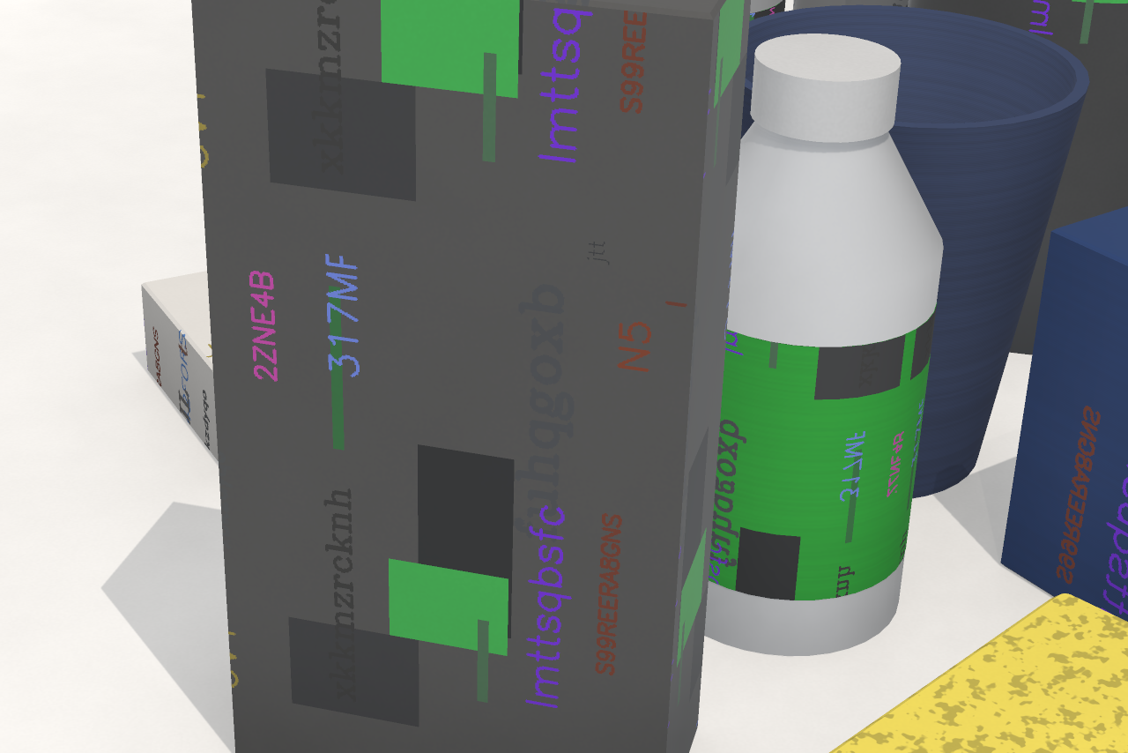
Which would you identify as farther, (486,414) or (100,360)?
(100,360)

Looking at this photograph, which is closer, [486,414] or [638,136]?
[638,136]

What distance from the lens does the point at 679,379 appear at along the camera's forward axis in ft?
1.16

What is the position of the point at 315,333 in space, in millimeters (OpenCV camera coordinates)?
(-45, -8, 368)

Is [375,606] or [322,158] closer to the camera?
[322,158]

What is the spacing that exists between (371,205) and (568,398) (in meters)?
0.05

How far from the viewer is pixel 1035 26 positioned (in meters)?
0.55

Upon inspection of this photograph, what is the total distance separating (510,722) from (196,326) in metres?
0.18

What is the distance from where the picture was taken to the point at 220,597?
0.47 m

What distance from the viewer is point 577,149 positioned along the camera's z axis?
33.8 centimetres

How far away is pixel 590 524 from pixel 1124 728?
11.3cm

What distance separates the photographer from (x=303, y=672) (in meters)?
0.40

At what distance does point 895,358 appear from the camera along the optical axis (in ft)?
1.40

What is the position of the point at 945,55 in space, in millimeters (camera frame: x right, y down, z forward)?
(99, -84, 532)

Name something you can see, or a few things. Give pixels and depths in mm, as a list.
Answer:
- bottle [820,355]: 421 mm

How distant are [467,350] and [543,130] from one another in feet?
0.15

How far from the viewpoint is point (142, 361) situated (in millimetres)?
572

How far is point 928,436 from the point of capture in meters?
0.51
